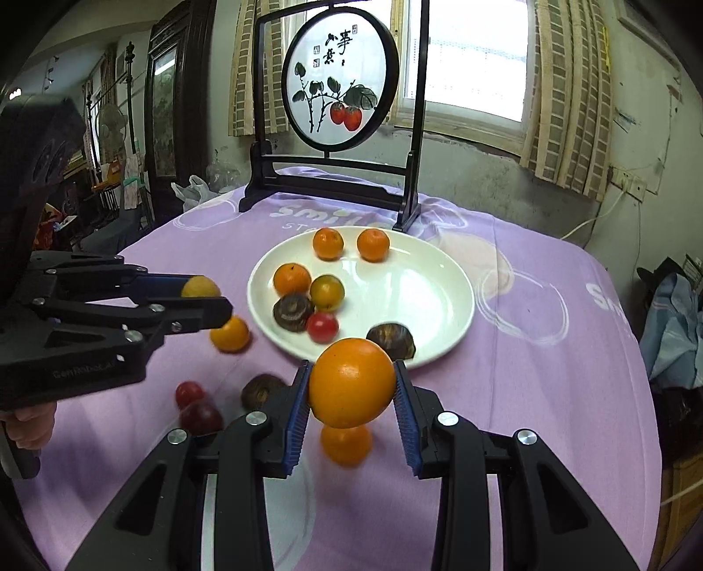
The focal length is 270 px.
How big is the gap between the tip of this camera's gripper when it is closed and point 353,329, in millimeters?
154

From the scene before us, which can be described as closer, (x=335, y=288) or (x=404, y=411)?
(x=404, y=411)

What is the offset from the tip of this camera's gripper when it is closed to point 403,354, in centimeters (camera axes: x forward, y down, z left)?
(10.2, 1.1, -4.3)

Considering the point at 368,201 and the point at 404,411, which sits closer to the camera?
the point at 404,411

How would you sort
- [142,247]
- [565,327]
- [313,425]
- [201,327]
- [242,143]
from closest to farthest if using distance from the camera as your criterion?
[201,327], [313,425], [565,327], [142,247], [242,143]

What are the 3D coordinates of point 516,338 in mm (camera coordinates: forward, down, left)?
(271, 45, -189)

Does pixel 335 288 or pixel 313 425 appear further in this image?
pixel 335 288

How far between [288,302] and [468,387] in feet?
0.646

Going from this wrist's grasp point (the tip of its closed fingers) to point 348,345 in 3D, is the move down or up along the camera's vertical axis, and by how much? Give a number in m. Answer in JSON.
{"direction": "up", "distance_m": 0.018}

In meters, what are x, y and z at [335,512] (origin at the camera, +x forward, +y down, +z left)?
(0.149, 0.152, 0.013)

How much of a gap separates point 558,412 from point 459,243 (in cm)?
30.5

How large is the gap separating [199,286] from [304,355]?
0.342ft

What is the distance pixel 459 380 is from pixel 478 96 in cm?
107.8

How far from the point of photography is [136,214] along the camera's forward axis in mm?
1390

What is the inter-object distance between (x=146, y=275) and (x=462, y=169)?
1077 mm

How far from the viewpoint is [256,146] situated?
497 mm

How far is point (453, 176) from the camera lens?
0.943 metres

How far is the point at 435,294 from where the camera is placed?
326 millimetres

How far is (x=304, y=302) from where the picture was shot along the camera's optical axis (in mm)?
271

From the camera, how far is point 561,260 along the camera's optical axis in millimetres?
394

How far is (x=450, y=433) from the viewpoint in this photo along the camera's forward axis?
0.072m

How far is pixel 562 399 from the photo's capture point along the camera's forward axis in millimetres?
205

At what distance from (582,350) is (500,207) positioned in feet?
2.812

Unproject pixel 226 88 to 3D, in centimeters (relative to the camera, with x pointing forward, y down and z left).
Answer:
(102.8, -116.8, 69.9)

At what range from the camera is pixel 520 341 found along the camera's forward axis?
0.877 ft

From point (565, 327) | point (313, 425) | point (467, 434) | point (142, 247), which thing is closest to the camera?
point (467, 434)

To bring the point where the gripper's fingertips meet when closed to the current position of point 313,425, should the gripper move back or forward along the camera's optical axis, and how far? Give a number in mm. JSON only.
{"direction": "forward", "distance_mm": 75}
